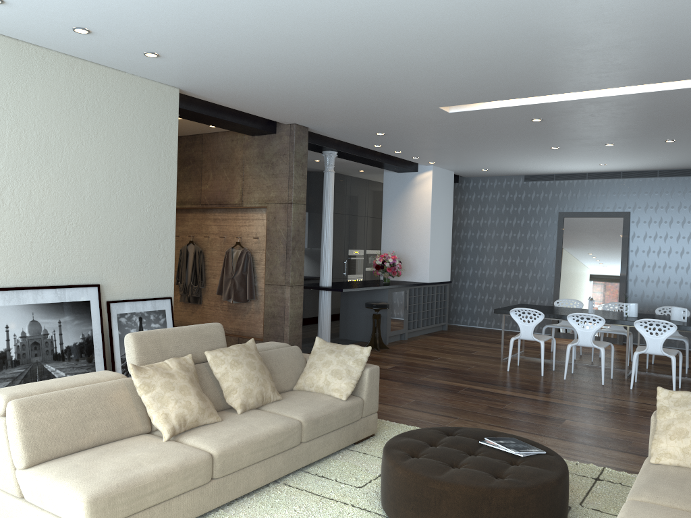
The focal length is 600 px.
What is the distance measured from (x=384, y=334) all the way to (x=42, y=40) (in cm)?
641

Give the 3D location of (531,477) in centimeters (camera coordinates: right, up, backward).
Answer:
(96, -113, -310)

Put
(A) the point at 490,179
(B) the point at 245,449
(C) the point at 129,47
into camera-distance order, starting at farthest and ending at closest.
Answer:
1. (A) the point at 490,179
2. (C) the point at 129,47
3. (B) the point at 245,449

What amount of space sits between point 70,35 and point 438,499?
3.99m

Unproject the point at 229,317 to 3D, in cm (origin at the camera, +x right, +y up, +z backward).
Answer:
(-155, -78, -799)

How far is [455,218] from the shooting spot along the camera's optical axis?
12181 mm

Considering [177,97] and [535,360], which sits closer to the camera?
[177,97]

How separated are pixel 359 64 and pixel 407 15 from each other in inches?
42.4

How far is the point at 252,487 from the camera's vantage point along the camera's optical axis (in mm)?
3557

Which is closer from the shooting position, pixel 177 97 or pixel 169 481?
pixel 169 481

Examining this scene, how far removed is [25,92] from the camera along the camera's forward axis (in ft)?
14.9

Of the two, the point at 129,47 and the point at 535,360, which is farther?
the point at 535,360

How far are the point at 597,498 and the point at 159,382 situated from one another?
2.78 metres

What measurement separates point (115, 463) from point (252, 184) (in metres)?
5.00

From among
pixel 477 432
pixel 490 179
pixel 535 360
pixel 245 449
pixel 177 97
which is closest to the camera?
pixel 245 449

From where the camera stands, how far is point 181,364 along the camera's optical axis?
3.82 meters

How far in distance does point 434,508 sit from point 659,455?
1321 mm

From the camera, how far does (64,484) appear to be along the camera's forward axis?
9.12 feet

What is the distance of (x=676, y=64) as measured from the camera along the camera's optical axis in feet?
15.0

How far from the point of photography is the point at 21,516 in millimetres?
2954

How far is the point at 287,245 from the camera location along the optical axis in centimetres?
730

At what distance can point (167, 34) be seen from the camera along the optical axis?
4.26 meters

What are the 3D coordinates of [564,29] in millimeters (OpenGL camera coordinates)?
(1435, 1505, -3921)
